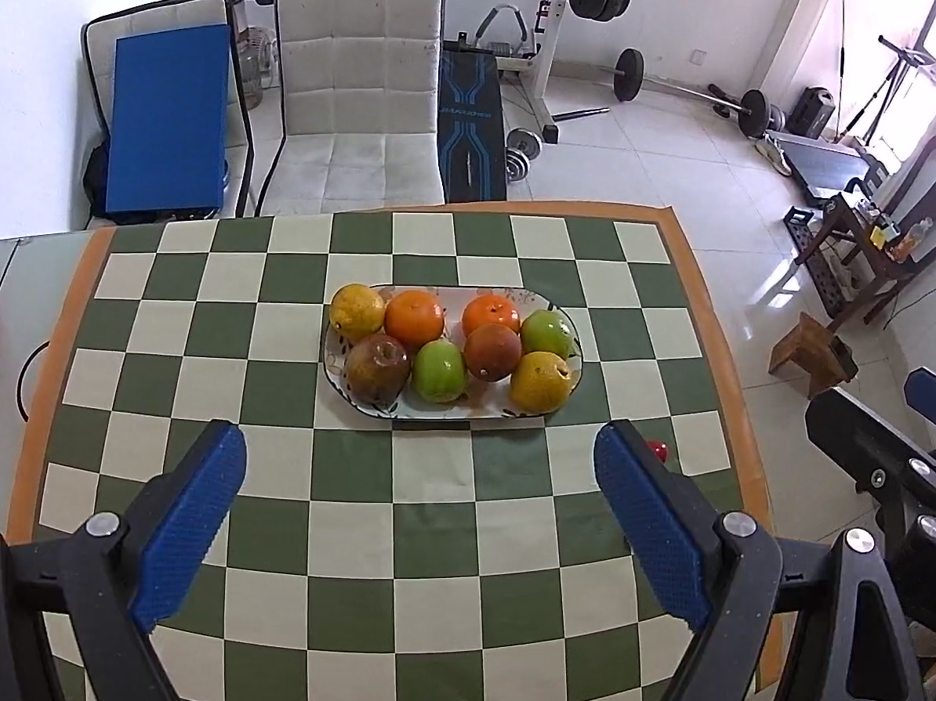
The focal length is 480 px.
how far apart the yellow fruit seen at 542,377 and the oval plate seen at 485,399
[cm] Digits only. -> 7.6
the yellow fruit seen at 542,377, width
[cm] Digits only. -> 6.0
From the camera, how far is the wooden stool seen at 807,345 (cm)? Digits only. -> 120.4
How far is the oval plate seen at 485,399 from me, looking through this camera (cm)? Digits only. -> 48.8
